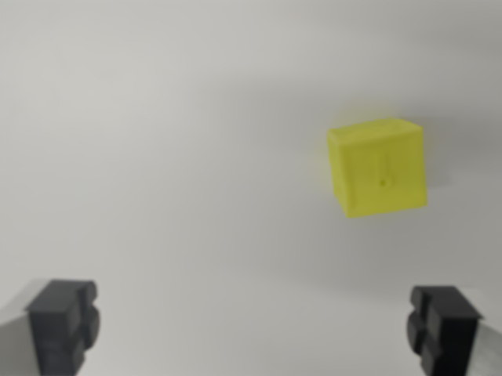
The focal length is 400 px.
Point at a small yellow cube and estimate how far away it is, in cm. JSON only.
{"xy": [375, 156], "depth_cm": 26.4}
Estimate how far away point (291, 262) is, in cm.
34.0
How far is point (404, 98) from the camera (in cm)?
30.0
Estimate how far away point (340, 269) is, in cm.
34.2
